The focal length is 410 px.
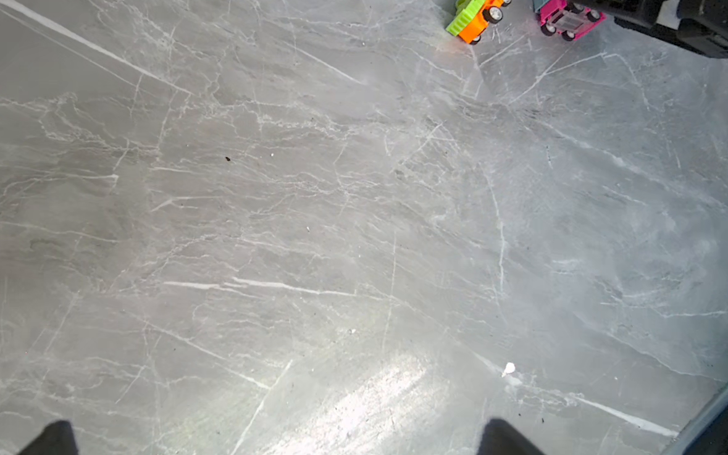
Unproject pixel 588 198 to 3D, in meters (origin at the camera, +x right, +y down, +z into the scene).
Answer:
(0.186, -0.025, 0.404)

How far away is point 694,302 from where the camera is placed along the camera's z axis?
1.462 ft

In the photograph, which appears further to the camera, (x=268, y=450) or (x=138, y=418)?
(x=268, y=450)

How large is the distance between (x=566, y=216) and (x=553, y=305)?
7.2cm

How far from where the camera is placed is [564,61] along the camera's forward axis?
41.8cm

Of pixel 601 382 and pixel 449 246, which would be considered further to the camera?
pixel 601 382

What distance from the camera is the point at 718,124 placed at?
51.0cm

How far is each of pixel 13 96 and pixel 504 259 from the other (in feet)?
1.15

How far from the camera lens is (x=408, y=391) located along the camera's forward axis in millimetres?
296

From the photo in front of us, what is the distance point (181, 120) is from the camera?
246 millimetres

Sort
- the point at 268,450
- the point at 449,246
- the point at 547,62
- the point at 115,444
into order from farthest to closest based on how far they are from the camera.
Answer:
1. the point at 547,62
2. the point at 449,246
3. the point at 268,450
4. the point at 115,444

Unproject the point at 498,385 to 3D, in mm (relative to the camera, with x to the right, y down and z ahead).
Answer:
(92, 106, 331)

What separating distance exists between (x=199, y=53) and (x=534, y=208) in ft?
0.94

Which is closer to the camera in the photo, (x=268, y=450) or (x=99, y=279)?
(x=99, y=279)

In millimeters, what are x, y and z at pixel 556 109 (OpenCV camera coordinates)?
(162, -99, 404)

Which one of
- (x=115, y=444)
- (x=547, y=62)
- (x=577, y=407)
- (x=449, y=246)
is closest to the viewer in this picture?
(x=115, y=444)

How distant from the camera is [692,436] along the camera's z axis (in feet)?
1.37

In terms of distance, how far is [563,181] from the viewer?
394 millimetres

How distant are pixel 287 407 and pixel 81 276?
142mm

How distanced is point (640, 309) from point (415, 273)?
220 mm

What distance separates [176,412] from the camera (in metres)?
0.22

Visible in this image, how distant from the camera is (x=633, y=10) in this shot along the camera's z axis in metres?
0.33

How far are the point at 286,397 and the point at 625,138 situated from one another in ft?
1.25
